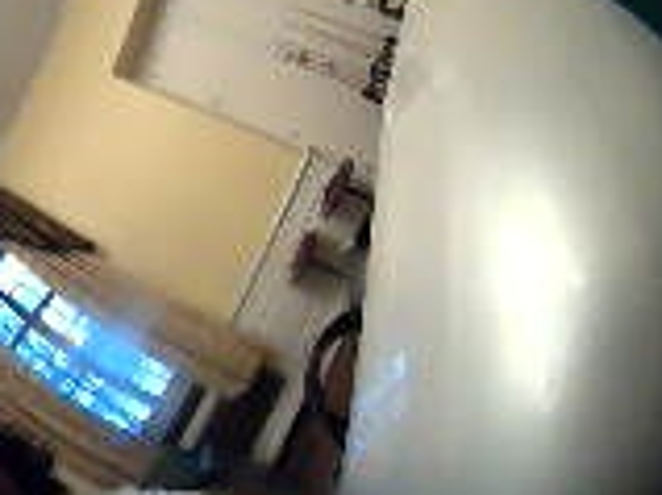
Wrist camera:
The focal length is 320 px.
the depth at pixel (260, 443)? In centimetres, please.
approximately 240.8 centimetres
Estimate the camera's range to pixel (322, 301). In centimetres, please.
approximately 268.7 centimetres
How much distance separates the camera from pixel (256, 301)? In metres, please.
approximately 2.579 metres
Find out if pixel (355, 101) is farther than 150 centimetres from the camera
yes
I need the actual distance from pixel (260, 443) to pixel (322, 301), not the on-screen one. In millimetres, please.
approximately 1234 millimetres
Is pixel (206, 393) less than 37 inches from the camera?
no
